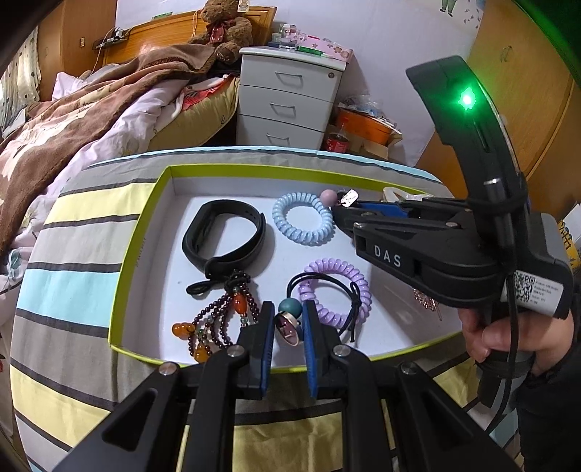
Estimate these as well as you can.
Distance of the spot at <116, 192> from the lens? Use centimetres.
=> roughly 17.7 centimetres
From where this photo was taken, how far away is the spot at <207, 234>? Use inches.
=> roughly 6.4 inches
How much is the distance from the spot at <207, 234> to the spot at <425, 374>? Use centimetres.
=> roughly 16.1 centimetres
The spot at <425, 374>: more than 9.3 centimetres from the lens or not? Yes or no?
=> no
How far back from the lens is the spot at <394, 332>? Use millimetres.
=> roughly 145 millimetres
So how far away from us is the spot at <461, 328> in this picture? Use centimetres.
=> roughly 15.3 centimetres
